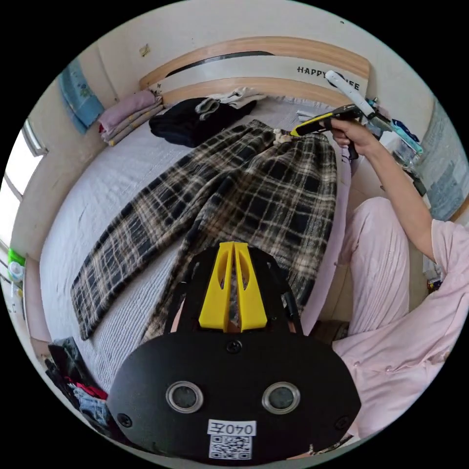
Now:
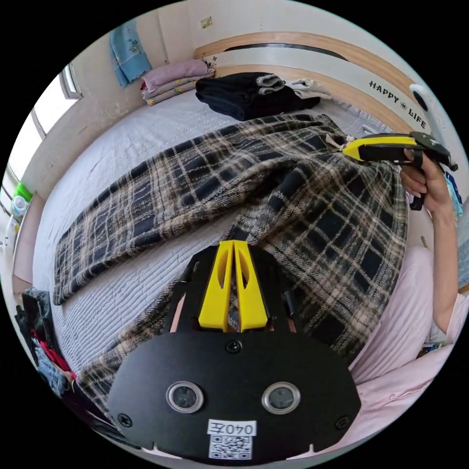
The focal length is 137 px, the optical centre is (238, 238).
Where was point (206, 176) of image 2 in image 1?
[176, 202]
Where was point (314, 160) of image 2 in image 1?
[242, 168]
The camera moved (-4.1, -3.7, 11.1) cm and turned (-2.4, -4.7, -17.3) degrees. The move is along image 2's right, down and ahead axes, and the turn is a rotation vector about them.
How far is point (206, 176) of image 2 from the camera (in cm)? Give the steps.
In image 1: (176, 202)
Lens distortion: small
With the camera's turn undone = (176, 202) rotated by (2.4, 4.7, 17.3) degrees = (202, 182)
Parallax in y = 182 − 176 = 6 px, too small to triangulate
Estimated depth ≈ 23.2 cm
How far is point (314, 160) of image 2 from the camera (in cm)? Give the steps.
In image 1: (242, 168)
Lens distortion: too large to triangulate
Estimated depth ≈ 18.9 cm
